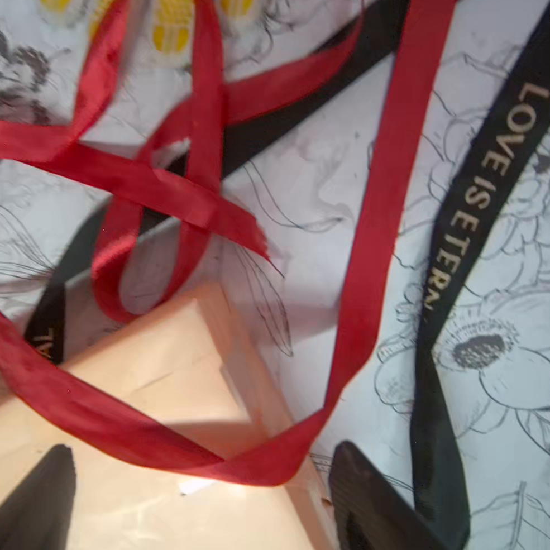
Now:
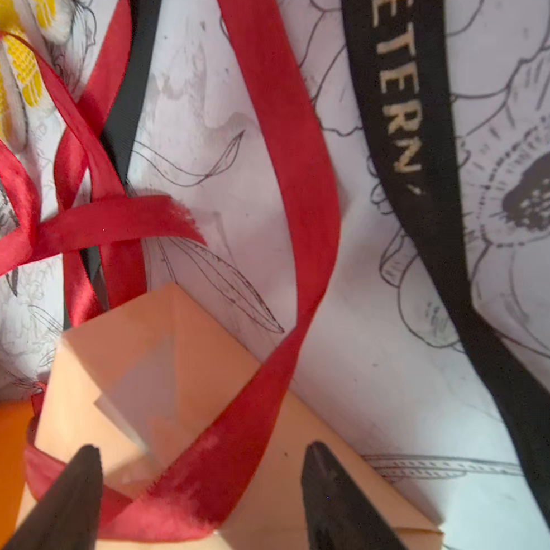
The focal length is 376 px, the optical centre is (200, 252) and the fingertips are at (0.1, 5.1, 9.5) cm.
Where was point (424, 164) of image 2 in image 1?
[434, 308]
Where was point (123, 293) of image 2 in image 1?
[177, 268]
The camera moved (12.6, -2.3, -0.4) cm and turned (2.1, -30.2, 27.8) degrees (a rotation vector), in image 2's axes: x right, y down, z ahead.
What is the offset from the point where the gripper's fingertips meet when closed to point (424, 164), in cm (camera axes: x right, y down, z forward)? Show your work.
Same point in image 1: (434, 308)
Lens distortion: small
Without the rotation = (434, 308) rotated by (-2.1, 30.2, -27.8) degrees = (904, 88)
Disparity in x = 904 - 424 = 480 px
Pixels from centre = 904 - 200 = 704 px
Depth = (focal length * move right - pixels from centre * move ahead) / disparity = (376 * 12.6 - 704 * (-0.4)) / 480 = (4737.6 - (-281.6)) / 480 = 5019.2 / 480 = 10.5 cm
Right of the camera: about 6.3 cm
Down from the camera: about -2.3 cm
Offset = (right, down, depth) - fingertips = (6.3, -2.3, 10.5) - (0.1, 5.1, 9.5) = (6.2, -7.4, 1.0) cm
Is that point where the fingertips would close? no
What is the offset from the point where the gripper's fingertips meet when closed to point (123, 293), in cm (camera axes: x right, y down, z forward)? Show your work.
Same point in image 1: (177, 268)
Lens distortion: small
Without the rotation = (177, 268) rotated by (-2.1, 30.2, -27.8) degrees = (396, 242)
Disparity in x = 396 - 123 = 273 px
Pixels from centre = 396 - 200 = 196 px
Depth = (focal length * move right - pixels from centre * move ahead) / disparity = (376 * 12.6 - 196 * (-0.4)) / 273 = (4737.6 - (-78.4)) / 273 = 4816 / 273 = 17.6 cm
Right of the camera = (x - centre x) * depth / focal length = (123 - 200) * 17.6 / 376 = -3.6 cm
Down from the camera = (y - centre y) * depth / focal length = (293 - 252) * 17.6 / 376 = 1.9 cm
Offset = (right, down, depth) - fingertips = (-3.6, 1.9, 17.6) - (0.1, 5.1, 9.5) = (-3.7, -3.2, 8.1) cm
Is that point where the fingertips would close? no
